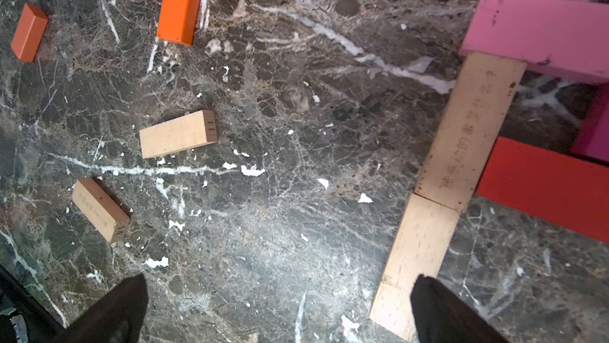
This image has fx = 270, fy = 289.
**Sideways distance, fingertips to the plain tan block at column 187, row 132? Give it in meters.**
Left: 0.07m.

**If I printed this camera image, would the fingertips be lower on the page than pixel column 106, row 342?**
No.

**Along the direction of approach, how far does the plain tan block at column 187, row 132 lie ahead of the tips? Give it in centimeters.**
~14cm.

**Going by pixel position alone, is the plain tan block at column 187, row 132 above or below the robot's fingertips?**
Above.

